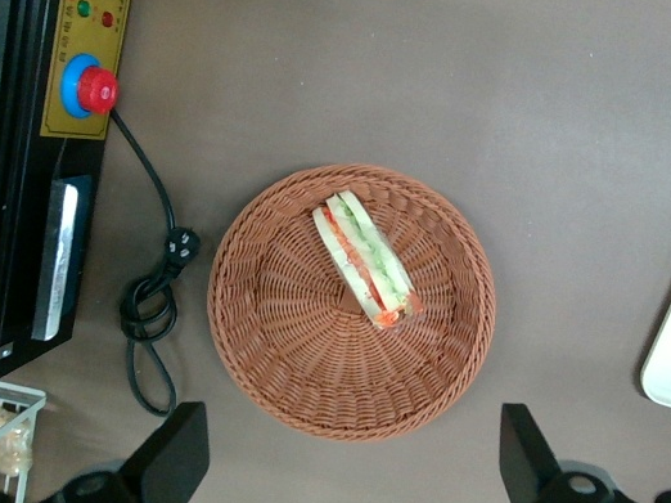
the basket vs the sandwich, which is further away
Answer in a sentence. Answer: That would be the basket.
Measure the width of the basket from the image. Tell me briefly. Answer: 29.4 cm wide.
